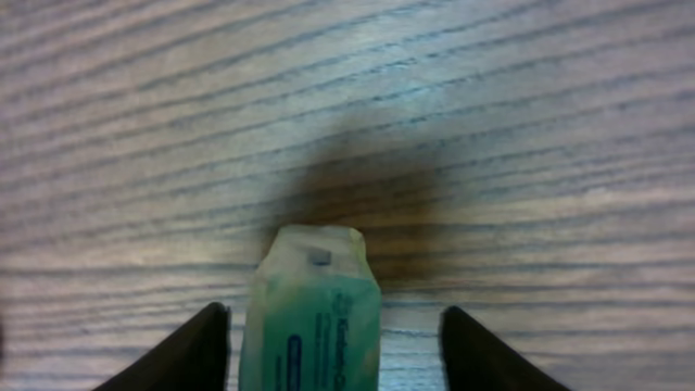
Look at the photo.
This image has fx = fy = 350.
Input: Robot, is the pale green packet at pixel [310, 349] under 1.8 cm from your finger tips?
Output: No.
